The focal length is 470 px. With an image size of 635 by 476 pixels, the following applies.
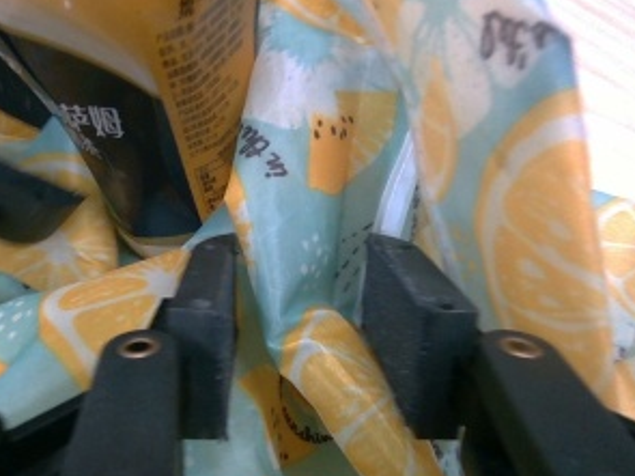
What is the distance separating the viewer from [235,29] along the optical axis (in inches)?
3.40

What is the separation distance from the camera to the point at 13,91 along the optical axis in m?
0.138

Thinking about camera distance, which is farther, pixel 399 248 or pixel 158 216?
pixel 158 216

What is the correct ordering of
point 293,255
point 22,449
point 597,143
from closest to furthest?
point 22,449 → point 293,255 → point 597,143

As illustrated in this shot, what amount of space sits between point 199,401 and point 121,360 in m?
0.014

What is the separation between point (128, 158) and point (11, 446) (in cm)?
6.5

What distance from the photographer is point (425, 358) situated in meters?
0.074

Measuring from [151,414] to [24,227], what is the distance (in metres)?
0.062

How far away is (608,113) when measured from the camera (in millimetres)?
203

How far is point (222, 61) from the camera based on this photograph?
0.293 feet

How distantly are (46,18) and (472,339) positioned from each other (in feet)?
0.262

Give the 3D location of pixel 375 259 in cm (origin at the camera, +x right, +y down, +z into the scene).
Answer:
(1.1, 0.4, 9.2)

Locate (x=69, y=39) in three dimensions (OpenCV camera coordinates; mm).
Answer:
(-39, -31, 69)

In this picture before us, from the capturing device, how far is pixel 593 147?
0.195m

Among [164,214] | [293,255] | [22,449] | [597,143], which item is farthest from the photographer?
[597,143]

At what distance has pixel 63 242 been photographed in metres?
0.144

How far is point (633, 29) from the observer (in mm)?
224

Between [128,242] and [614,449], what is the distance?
0.442 ft

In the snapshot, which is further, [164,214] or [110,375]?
[164,214]

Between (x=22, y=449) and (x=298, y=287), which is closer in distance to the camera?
(x=22, y=449)

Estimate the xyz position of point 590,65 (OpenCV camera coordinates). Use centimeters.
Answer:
(11.5, -7.3, 21.4)

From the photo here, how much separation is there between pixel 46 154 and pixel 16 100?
26mm

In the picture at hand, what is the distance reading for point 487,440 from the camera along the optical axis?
66mm
